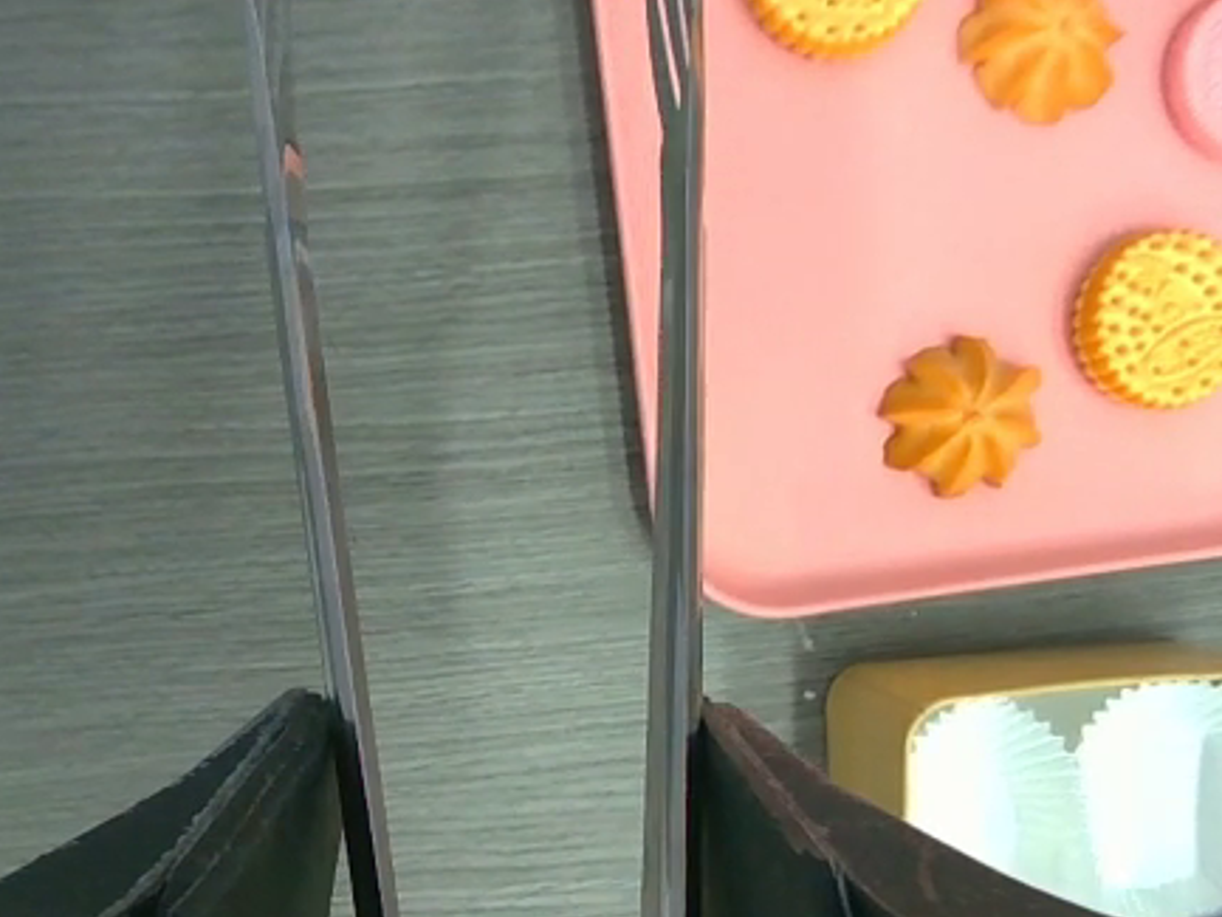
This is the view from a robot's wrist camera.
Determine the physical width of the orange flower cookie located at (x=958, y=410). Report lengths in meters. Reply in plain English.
The orange flower cookie located at (x=958, y=410) has a width of 0.036 meters.
